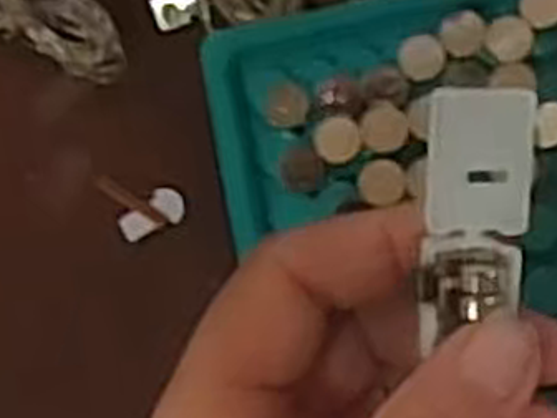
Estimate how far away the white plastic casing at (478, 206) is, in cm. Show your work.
Endpoints: (437, 89), (429, 355)
True size ≈ 5.0 cm
Apparent size = sqrt((437 - 429)^2 + (355 - 89)^2) = 266 px
Focal length ≈ 1280 px
Distance = focal length * true size / apparent size = 1280 * 5.0 / 266 = 24.1 cm
